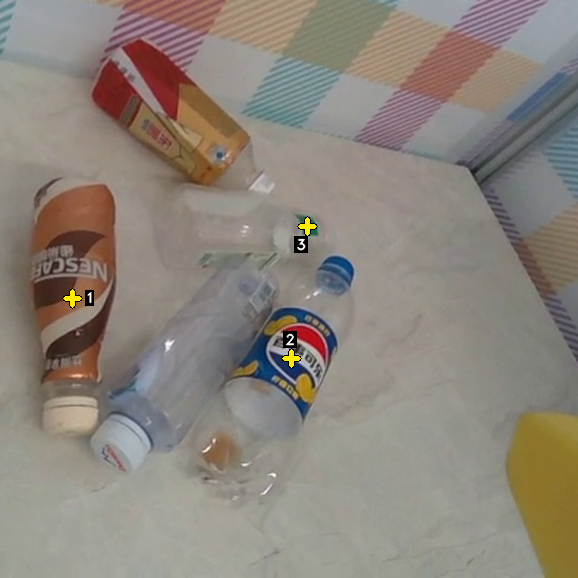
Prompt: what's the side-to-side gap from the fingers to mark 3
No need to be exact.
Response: Right by 81 millimeters

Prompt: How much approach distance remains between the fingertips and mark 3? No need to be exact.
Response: Around 385 millimeters

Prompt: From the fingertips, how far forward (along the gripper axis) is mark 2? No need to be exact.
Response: Around 247 millimeters

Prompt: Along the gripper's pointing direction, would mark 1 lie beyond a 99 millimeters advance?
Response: Yes

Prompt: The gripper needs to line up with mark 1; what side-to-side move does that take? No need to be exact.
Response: Left by 87 millimeters

